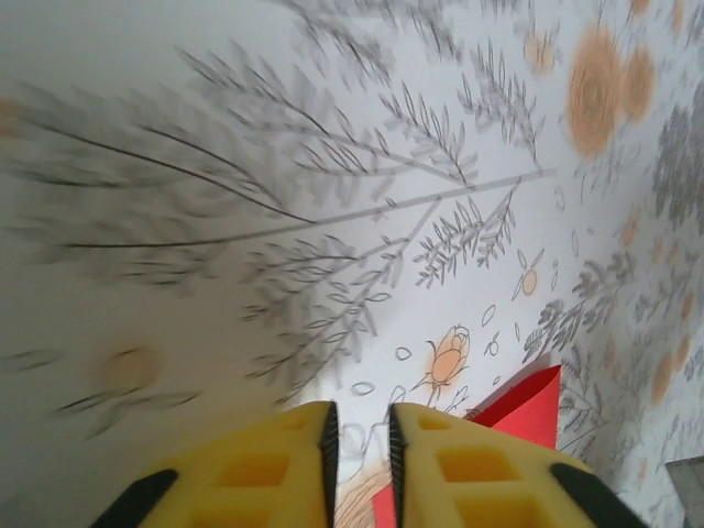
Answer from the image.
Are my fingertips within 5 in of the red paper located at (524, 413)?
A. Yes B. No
A.
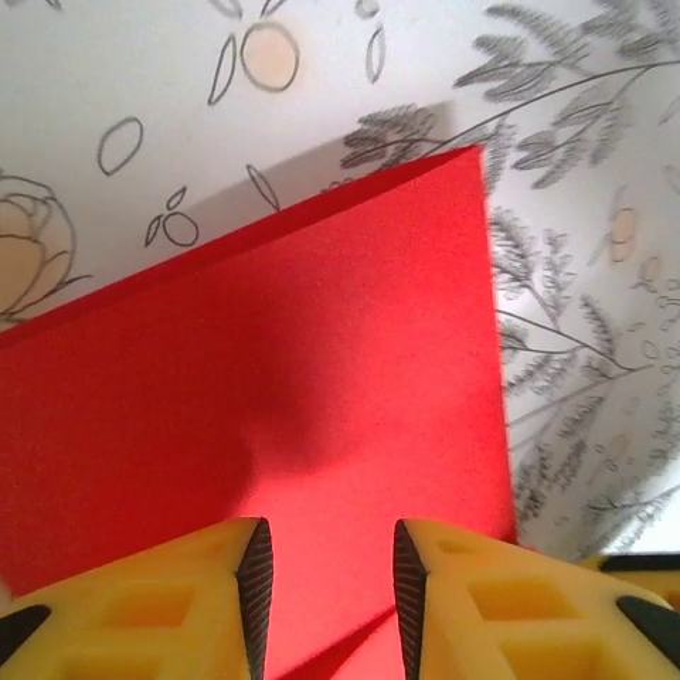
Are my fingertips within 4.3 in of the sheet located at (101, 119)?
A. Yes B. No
A.
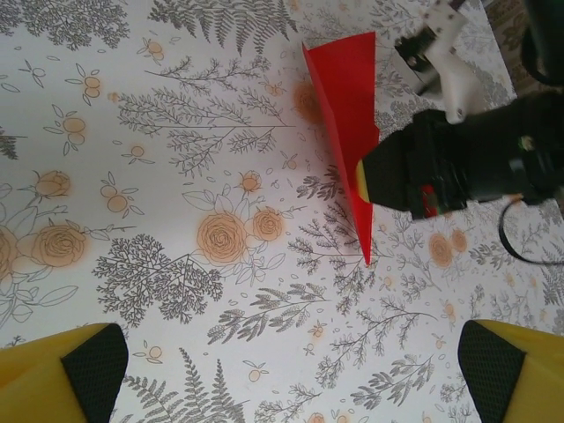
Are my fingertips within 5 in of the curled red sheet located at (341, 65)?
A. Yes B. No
B.
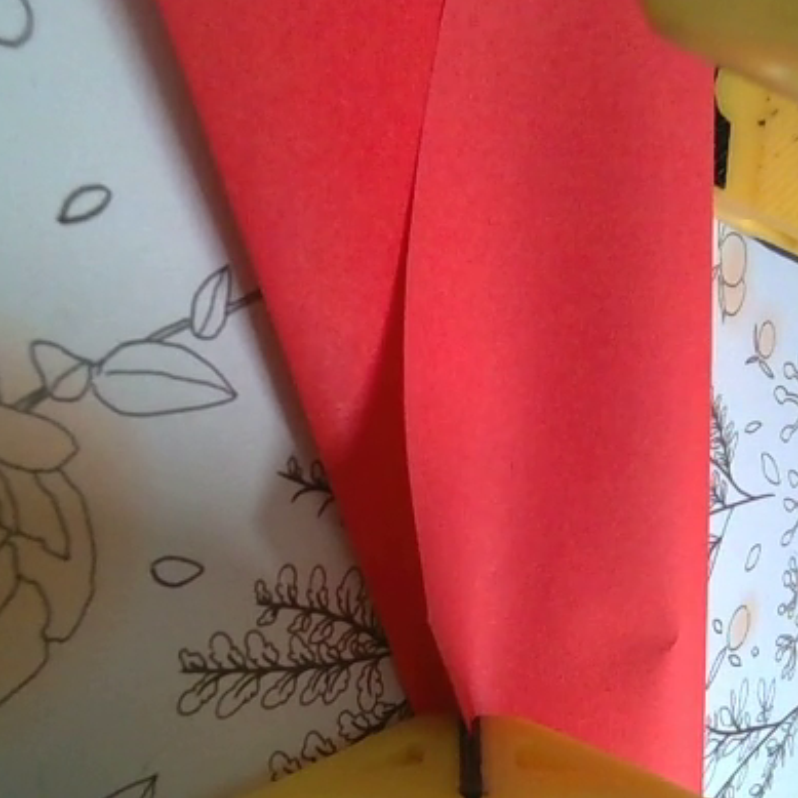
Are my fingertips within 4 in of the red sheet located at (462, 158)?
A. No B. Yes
B.
